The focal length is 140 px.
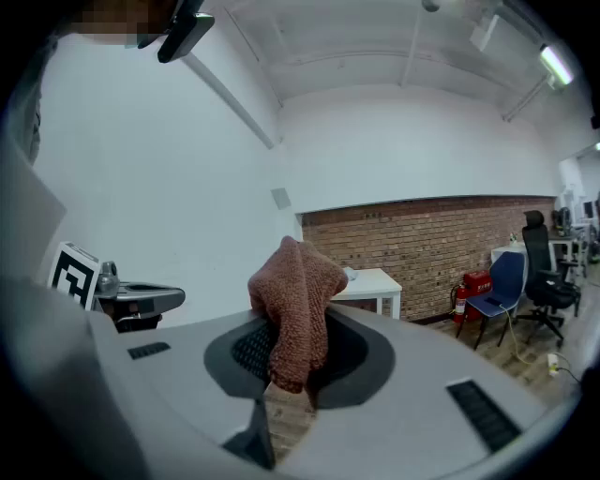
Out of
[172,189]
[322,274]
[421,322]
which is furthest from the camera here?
[421,322]

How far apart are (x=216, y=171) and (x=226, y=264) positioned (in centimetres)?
58.2

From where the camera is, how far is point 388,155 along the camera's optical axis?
128.0cm

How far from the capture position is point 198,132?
610 mm

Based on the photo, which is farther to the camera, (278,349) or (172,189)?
(172,189)

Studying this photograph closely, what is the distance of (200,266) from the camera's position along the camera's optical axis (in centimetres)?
60.7

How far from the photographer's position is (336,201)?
1436 mm

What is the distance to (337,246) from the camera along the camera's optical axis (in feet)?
5.091

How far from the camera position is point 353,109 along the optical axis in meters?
1.399

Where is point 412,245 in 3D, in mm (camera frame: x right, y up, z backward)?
(1220, -93, -1306)

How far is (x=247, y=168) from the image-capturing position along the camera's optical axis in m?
1.088

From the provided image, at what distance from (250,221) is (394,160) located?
1584mm

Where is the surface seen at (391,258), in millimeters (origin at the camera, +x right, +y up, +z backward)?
(991, -235, -1371)

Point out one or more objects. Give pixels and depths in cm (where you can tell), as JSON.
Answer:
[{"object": "cloth", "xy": [298, 305], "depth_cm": 8.1}, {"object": "brick wall", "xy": [430, 245], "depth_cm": 123.7}, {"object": "white worktop", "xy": [370, 280], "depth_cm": 107.5}, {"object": "black office chair", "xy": [545, 266]}, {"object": "blue chair", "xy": [502, 280]}]

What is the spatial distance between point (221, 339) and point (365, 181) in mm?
1614

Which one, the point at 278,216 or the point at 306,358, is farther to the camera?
the point at 278,216

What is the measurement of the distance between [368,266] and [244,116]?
1.919 metres

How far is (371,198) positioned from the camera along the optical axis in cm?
133.1
